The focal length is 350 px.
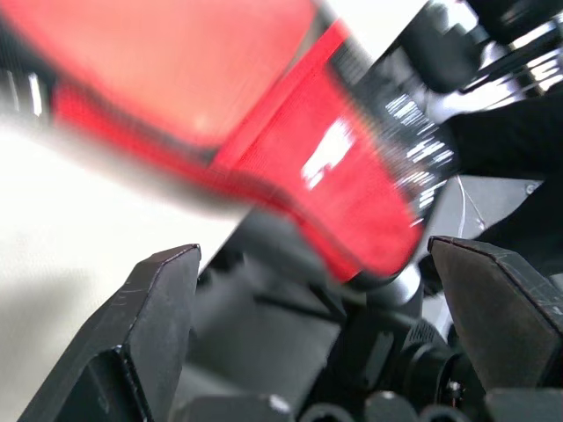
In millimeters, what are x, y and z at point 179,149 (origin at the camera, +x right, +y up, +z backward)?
(-42, 27, -145)

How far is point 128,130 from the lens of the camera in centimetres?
13.6

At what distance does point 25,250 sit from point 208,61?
4.42 inches

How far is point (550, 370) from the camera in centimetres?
5.9

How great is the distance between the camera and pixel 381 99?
0.208m

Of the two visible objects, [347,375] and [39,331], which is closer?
[39,331]

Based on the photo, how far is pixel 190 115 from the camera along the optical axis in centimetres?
15.2

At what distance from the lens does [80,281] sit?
12.7cm

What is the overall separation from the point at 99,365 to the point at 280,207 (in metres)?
0.115

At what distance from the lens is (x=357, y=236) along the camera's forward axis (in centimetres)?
18.1

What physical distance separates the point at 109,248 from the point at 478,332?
0.417ft

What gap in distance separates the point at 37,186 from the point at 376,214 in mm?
157

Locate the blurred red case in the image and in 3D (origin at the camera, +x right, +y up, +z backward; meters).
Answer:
(265, 123), at (-0.007, 0.044, -0.166)

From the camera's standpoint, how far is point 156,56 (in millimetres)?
150

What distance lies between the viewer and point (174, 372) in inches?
3.02

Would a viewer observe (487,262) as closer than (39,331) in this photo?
Yes

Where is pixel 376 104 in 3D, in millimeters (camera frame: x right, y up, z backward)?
(58, 66, -206)

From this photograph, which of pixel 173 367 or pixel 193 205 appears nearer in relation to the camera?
pixel 173 367
